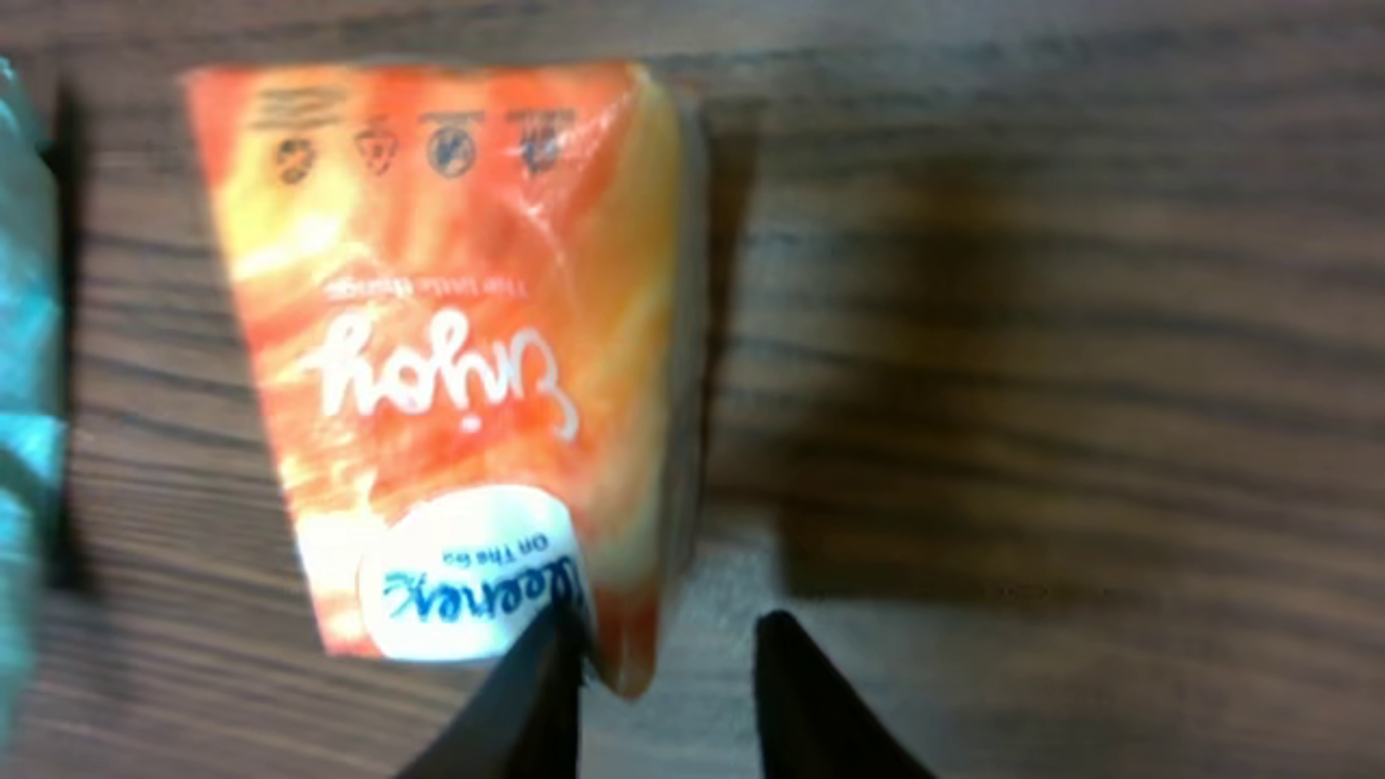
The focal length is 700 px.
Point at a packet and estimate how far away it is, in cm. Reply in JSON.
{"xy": [459, 206], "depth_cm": 7.3}
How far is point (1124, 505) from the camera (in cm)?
9.0
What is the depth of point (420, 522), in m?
0.083
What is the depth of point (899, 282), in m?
0.089
